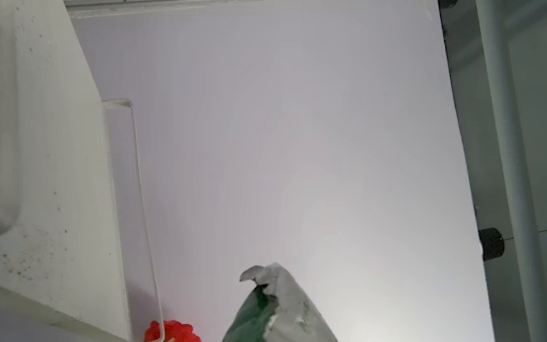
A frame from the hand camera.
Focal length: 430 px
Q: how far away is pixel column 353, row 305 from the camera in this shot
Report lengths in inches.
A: 28.2
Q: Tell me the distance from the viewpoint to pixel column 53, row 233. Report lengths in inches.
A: 7.1
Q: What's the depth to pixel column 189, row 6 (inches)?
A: 29.0
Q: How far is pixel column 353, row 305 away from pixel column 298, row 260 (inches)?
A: 4.7
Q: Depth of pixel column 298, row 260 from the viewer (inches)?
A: 28.1
